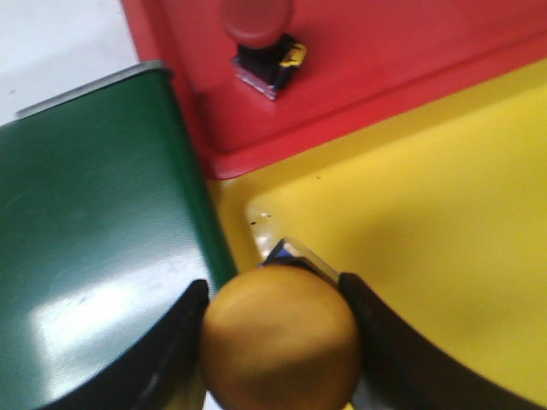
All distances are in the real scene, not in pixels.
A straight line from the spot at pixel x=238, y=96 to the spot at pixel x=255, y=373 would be 225 millimeters long.
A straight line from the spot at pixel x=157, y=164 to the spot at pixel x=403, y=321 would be 157 millimeters long.
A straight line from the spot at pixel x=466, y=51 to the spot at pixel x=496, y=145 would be 67 millimeters long.
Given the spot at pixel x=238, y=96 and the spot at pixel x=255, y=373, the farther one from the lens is the spot at pixel x=238, y=96.
